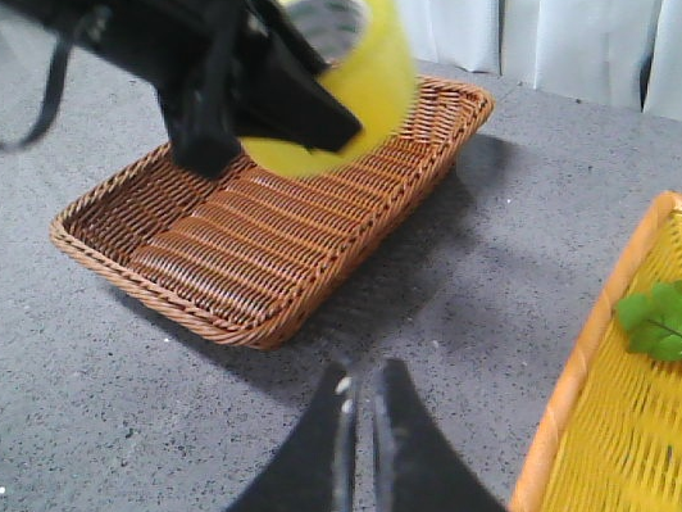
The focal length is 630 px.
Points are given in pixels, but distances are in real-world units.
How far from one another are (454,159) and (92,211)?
12.70 inches

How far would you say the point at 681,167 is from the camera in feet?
1.795

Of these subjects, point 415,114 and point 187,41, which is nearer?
point 187,41

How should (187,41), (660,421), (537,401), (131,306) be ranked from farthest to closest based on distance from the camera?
(131,306) > (537,401) > (660,421) > (187,41)

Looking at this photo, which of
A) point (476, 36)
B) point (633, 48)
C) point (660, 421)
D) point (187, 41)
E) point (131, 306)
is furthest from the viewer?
point (476, 36)

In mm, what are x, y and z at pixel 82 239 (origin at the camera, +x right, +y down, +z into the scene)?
(-207, -14, 513)

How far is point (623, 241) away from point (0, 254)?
1.804ft

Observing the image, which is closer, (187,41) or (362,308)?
(187,41)

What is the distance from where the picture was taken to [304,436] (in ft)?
0.284

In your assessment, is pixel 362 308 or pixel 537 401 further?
pixel 362 308

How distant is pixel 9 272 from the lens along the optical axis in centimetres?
57.7

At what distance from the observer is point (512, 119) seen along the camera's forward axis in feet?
2.092

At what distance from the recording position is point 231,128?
0.240m

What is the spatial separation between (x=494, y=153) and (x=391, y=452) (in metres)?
0.553

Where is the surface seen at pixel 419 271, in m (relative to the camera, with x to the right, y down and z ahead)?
(0.063, 0.012, 0.500)

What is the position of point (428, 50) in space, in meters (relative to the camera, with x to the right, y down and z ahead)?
(0.106, -0.247, 0.748)

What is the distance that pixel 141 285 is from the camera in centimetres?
43.7

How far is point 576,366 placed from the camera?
1.100 ft

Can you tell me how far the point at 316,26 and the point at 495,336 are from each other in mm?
241

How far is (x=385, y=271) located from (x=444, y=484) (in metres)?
0.432

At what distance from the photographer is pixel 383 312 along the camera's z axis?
0.473 metres

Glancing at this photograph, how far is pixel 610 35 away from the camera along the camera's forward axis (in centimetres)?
57.3

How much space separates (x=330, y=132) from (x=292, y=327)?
7.48 inches
